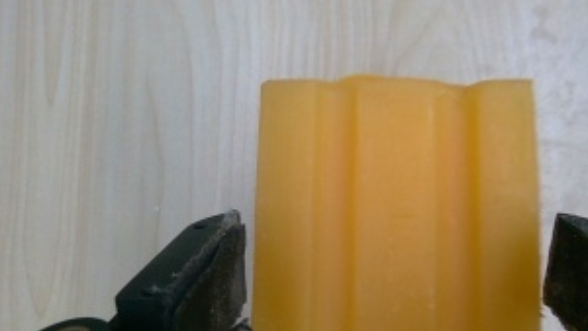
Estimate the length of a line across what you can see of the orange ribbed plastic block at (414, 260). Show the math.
Physical span ~ 6.8 cm
Opposite edges: (255, 260), (538, 260)
Apparent span = 538 - 255 = 283 px
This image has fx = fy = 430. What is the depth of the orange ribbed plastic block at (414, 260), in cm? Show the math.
Distance from the camera = focal length * physical span / apparent span = 430 * 6.8 / 283 = 10.3 cm
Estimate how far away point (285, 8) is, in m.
0.206
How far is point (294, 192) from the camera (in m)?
0.106
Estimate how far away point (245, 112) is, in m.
0.200
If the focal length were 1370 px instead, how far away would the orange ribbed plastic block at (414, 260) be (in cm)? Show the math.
Distance from the camera = focal length * physical span / apparent span = 1370 * 6.8 / 283 = 32.9 cm
